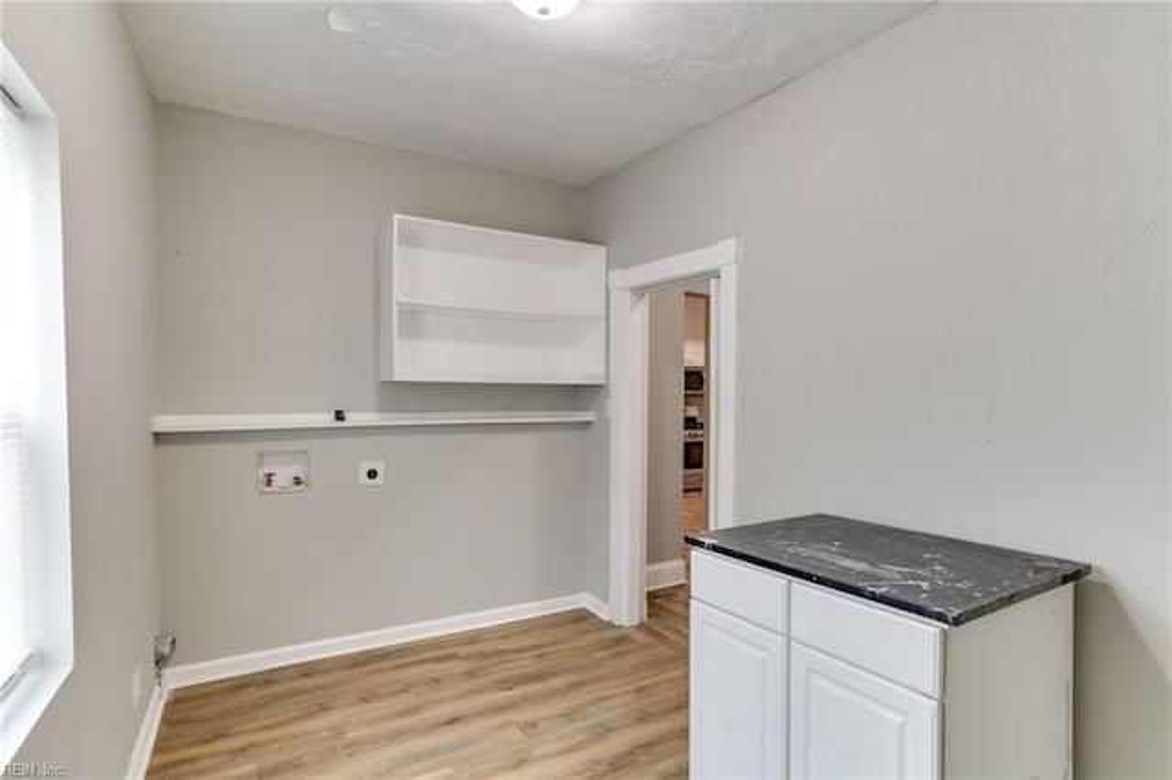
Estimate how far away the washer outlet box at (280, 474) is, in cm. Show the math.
Opposite edges: (257, 471), (309, 471)
Actual span ≈ 25.2 cm
Span in pixels = 309 - 257 = 52 px
Focal length ≈ 620 px
Depth = focal length × actual span / span in pixels = 620 × 25.2 / 52 = 300.5 cm
